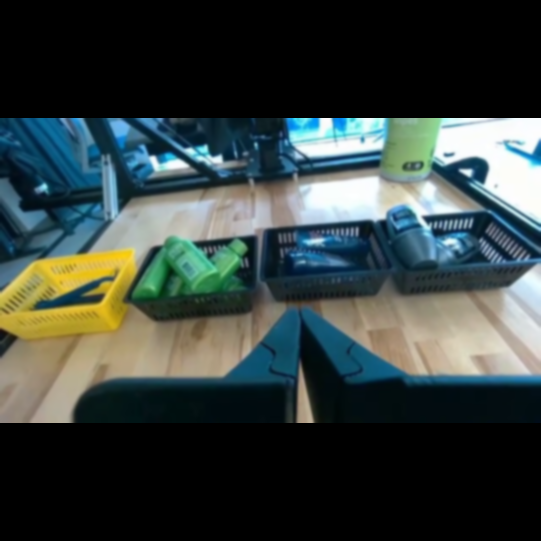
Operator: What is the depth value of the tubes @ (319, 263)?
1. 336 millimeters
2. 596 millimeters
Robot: 1
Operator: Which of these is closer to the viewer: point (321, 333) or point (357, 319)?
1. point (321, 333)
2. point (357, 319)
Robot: 1
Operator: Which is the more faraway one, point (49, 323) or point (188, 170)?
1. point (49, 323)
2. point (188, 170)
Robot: 2
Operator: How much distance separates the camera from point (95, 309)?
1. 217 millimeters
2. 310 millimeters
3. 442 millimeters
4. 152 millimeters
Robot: 2
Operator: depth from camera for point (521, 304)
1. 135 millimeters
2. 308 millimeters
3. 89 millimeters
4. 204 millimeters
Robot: 2
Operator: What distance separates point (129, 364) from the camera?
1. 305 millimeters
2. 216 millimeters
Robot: 1
